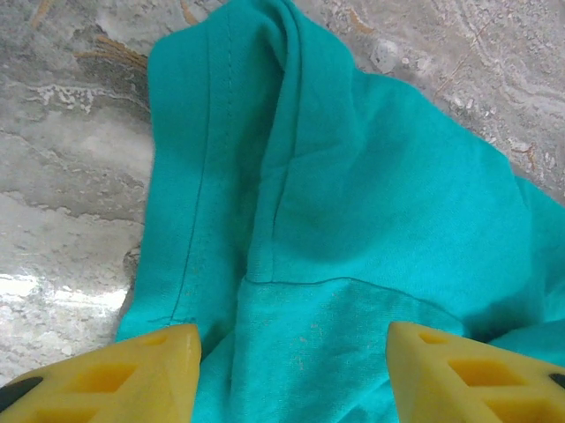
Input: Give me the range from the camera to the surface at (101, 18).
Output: 8.5 centimetres.
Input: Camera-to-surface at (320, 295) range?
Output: 11.2 centimetres.
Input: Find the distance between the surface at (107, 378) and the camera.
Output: 7.1 centimetres.
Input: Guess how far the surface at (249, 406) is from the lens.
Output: 10.7 centimetres.
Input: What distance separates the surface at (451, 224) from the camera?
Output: 12.1 centimetres.
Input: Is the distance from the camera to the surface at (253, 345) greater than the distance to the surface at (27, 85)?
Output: Yes.
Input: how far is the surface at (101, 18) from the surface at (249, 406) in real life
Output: 11.7 centimetres.
